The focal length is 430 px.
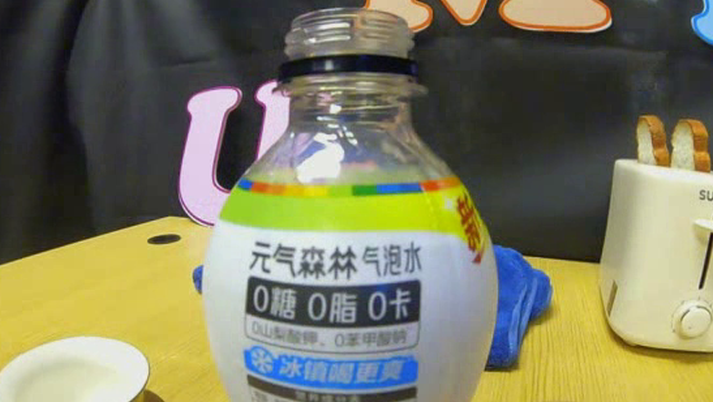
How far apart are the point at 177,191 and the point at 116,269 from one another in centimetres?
34.3

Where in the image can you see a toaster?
(684, 253)

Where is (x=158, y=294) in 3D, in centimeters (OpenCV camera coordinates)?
(-22.9, 11.8, 43.4)

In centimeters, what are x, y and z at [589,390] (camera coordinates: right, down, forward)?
(16.5, 14.6, 23.2)

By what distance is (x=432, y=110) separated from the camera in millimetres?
594

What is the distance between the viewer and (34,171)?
0.870 metres

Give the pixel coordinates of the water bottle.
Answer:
(351, 306)

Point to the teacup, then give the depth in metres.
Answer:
(72,394), 0.162 metres

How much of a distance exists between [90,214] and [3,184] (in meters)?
0.293

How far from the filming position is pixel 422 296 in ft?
0.220

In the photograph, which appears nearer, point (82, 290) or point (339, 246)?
point (339, 246)

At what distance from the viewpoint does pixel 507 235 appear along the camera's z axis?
22.72 inches

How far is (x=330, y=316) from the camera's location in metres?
0.065

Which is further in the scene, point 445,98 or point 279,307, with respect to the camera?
point 445,98

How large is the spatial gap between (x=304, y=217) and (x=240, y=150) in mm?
723

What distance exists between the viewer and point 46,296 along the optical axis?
414 millimetres

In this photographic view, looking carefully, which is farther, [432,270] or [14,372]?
[14,372]

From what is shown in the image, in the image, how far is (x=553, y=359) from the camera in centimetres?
28.1

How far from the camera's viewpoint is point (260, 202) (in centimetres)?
7.4

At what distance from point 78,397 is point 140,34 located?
96.6cm
